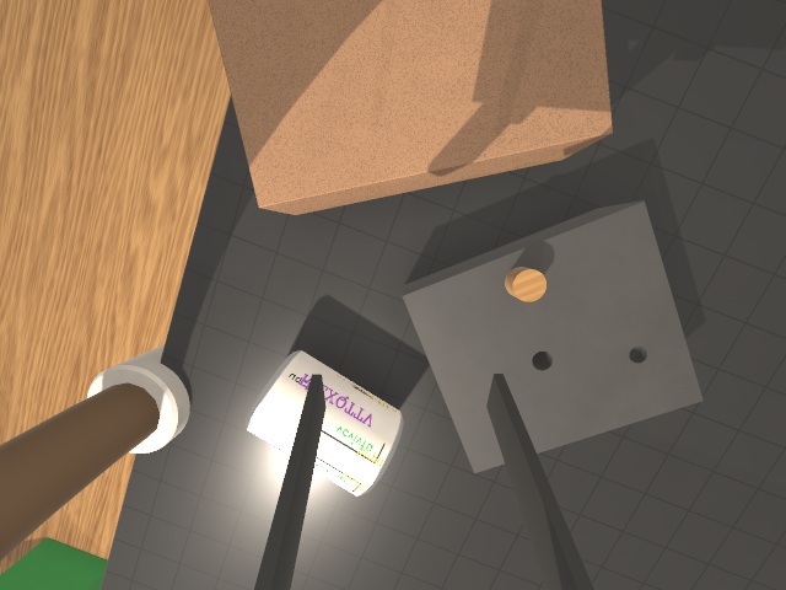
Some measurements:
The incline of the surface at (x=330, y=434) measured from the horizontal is 21 deg.
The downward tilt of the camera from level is 80 deg.
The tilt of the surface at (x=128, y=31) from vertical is 90 deg.
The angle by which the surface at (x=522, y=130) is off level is 0 deg.
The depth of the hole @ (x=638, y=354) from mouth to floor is 0.9 cm.
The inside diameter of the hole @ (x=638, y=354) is 1.2 cm.
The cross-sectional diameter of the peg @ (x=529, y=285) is 2.1 cm.
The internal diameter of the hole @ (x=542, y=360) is 1.5 cm.
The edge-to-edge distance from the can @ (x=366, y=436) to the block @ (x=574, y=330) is 4.0 cm.
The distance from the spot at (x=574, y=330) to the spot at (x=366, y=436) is 17.1 cm.
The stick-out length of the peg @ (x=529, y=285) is 2.0 cm.
